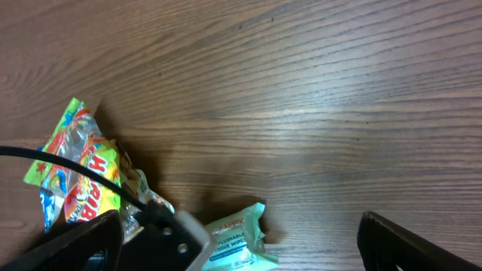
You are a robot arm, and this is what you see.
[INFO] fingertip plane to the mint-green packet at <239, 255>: 12.1 cm
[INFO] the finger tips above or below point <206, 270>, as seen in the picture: above
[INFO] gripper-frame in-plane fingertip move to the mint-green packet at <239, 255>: right 0.1 cm / down 16.7 cm
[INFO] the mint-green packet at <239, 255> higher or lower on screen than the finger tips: lower
